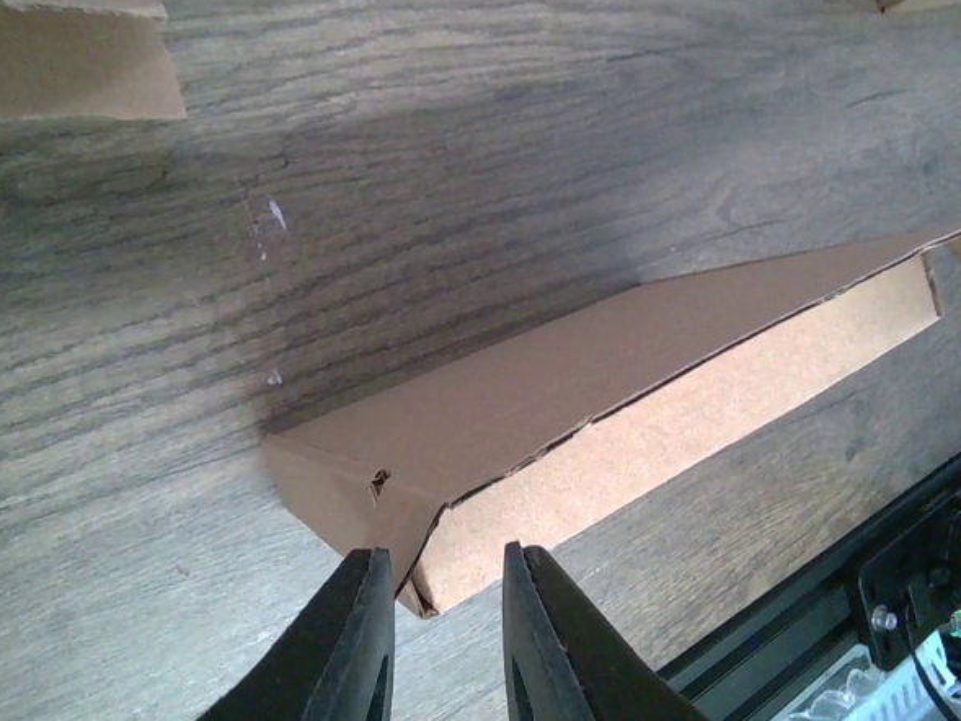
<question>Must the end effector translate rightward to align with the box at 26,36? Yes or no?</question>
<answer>no</answer>
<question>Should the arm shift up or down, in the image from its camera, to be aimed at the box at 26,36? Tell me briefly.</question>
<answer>Looks like up.</answer>
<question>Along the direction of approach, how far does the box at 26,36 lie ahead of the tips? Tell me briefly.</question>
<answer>Estimated 14.4 centimeters.</answer>
